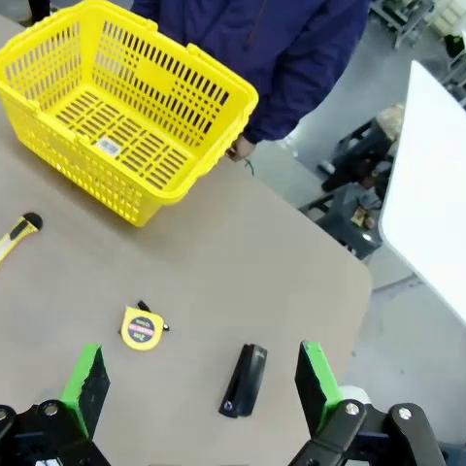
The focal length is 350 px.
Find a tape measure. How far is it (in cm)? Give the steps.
Location: (142, 330)
Opposite edges: (124, 314), (157, 342)
Apparent size = sqrt((157 - 124)**2 + (342 - 314)**2) = 43 px
Actual size ~ 6.3 cm
Distance from the camera = focal length * actual size / apparent size = 350 * 6.3 / 43 = 51.3 cm
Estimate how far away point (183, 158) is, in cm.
64.1
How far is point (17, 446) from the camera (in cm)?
8.0
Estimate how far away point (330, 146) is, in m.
2.164
